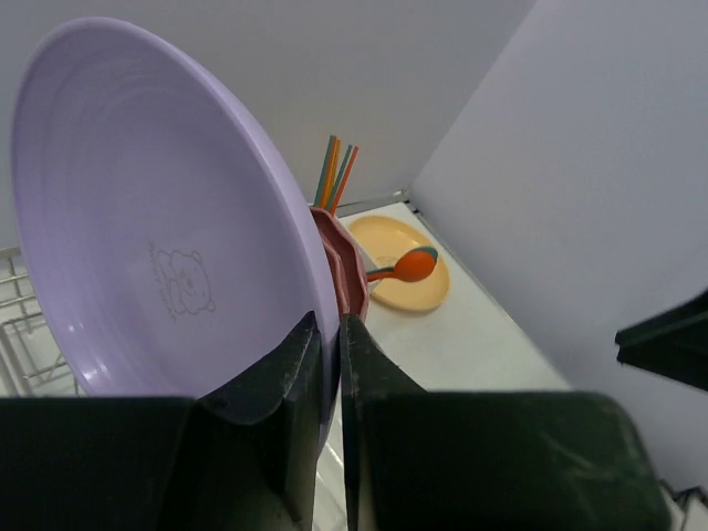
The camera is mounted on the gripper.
Operator: Check: the surface at (377, 49) nearer than 130 centimetres to camera?
Robot: Yes
Operator: How far from the camera would you say the surface at (404, 258) is? Roughly is fine.
Robot: 46 centimetres
Operator: Tell me how far into the scene the surface at (527, 65) sits, measured from the camera. Roughly is fine.
Robot: 71 centimetres
Operator: Estimate how far from the lens the surface at (377, 331) is. Roughly is fine.
Robot: 64 centimetres
Operator: The surface at (322, 186) is it farther from camera than the surface at (335, 129)?
Robot: No
Operator: Let me know the depth of the surface at (553, 280). Roughly is fine.
Robot: 78 centimetres
